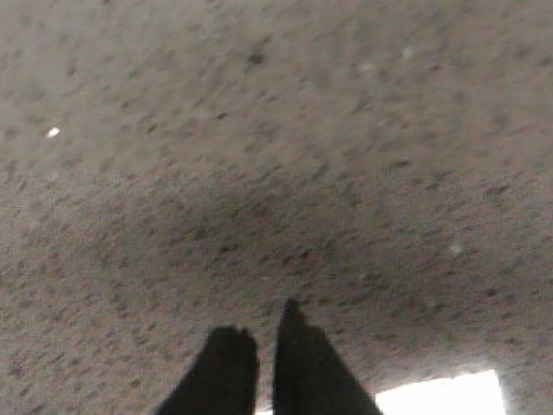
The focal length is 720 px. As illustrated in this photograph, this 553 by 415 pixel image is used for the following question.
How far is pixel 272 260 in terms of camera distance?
0.804ft

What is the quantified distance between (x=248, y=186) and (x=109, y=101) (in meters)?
0.058

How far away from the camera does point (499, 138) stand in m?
0.244

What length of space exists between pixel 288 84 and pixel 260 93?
10 mm

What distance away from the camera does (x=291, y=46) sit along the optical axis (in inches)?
9.93

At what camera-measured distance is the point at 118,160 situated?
0.253 meters

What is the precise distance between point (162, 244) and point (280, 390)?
0.144m

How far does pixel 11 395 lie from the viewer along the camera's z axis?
24.7 cm

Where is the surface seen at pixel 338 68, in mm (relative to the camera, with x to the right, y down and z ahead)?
(21, -48, 250)

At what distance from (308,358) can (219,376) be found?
0.56 inches

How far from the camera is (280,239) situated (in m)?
0.246

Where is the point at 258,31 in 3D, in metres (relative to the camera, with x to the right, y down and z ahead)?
(-0.006, -0.062, 0.254)

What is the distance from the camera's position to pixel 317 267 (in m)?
0.244

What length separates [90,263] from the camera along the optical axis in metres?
0.250

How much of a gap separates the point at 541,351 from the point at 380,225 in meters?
0.066

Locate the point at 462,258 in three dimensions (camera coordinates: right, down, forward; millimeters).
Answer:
(62, 17, 241)

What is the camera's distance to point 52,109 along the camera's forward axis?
25.6cm

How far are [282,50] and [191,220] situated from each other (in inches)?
2.65
